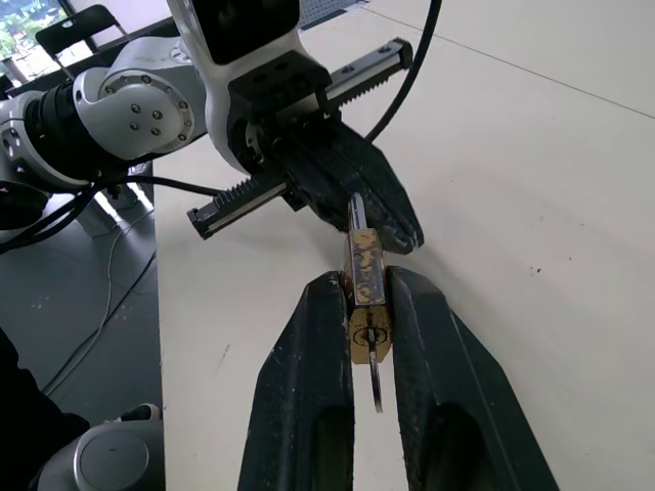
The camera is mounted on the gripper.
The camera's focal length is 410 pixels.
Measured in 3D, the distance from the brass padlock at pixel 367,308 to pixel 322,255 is 19 cm.
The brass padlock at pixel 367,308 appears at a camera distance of 9 cm.
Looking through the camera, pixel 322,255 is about 27 cm away.
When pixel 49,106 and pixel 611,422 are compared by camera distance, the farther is pixel 49,106.
